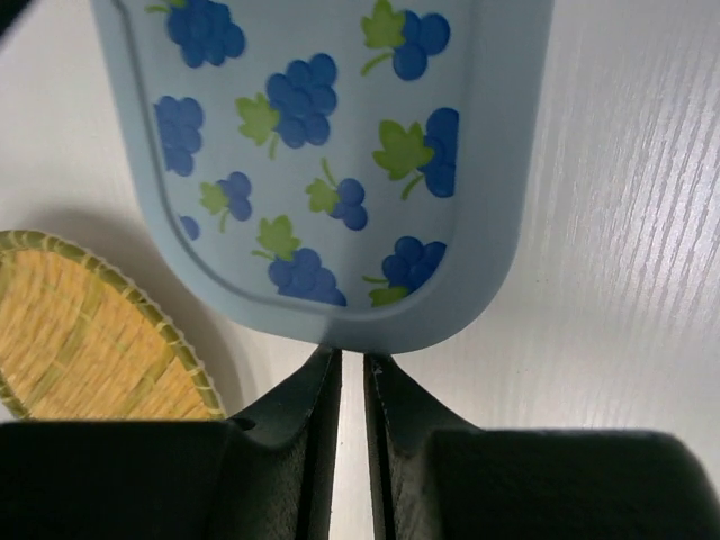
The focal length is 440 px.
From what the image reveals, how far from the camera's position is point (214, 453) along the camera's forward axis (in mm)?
33

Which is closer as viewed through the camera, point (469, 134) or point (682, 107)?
point (469, 134)

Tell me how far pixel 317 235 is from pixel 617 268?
0.09m

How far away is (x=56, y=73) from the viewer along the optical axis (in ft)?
0.57

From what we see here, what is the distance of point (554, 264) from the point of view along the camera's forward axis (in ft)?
0.45

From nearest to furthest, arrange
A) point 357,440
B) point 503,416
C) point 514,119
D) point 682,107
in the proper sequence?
point 514,119 < point 682,107 < point 503,416 < point 357,440

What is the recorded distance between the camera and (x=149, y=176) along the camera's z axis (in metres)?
0.11

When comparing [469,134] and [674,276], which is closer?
[469,134]

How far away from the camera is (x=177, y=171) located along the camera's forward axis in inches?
4.32

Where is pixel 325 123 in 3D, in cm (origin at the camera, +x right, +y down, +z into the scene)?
(-0.7, -3.1, 9.0)

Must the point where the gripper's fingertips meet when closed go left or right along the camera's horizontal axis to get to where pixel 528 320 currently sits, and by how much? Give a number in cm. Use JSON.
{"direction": "right", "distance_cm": 6.0}

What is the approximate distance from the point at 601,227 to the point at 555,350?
4.5 cm

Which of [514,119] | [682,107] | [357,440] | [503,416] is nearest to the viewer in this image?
[514,119]

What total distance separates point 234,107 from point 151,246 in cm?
12.4

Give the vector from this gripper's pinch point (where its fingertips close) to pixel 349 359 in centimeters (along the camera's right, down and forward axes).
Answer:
(-0.1, 1.5, 3.5)

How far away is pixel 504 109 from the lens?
78 mm

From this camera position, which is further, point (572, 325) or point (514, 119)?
point (572, 325)

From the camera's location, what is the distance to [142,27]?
95mm

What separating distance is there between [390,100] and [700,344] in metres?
0.12

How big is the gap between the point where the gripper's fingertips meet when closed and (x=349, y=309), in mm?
41

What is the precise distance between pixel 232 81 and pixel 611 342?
0.13m

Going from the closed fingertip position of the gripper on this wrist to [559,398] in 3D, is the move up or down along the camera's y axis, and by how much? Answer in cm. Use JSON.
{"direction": "down", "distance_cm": 2.4}

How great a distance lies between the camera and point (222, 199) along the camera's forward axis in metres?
0.11

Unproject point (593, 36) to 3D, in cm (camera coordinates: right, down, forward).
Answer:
(5.8, -5.9, 10.8)

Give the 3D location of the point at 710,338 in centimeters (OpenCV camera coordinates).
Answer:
(10.4, 1.9, 12.9)

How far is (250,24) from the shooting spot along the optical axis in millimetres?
86

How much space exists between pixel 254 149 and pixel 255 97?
0.037 ft
